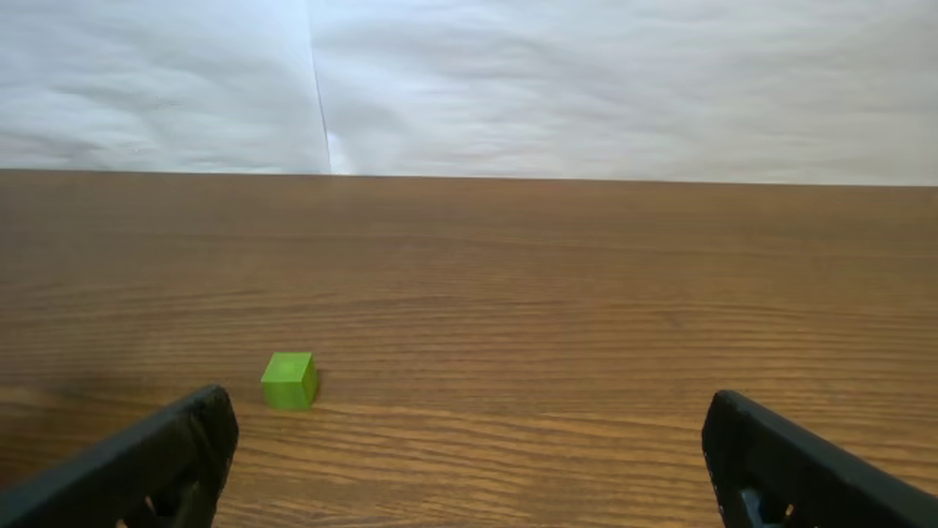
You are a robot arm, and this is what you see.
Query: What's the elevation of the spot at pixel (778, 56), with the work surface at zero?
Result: 152 mm
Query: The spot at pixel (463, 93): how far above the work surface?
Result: 109 mm
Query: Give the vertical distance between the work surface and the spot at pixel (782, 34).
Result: 175 mm
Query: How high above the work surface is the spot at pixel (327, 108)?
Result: 90 mm
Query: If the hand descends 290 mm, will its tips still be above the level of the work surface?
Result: no
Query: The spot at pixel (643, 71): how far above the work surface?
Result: 136 mm
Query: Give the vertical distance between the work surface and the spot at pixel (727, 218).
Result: 0 mm
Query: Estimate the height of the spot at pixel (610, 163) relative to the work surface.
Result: 23 mm
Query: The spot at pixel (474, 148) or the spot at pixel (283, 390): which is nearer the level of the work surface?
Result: the spot at pixel (283, 390)
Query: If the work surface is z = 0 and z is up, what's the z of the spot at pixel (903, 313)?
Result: 0 mm
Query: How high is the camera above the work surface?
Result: 251 mm
